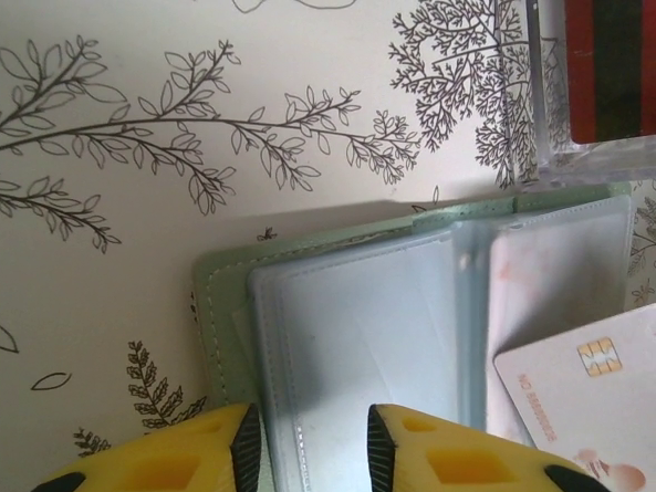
Relative to the pale card located at <579, 432>, is the camera's pointing error a rightward one? no
Discarding the one that sits higher in the picture, which of the red credit cards located at <612, 66> or the pale card located at <579, 432> is kept? the pale card
Which of the gold chip located at <597, 356> or the pale card located at <579, 432> sits with a smaller gap to the image's lower border? the pale card
Would shoving the pale card located at <579, 432> leftward bring it closer to the middle of the picture? yes
If y counts upward from the bottom of the image, does max(y of the red credit cards located at <612, 66>, y of the gold chip located at <597, 356>) equal the y of the red credit cards located at <612, 66>? yes
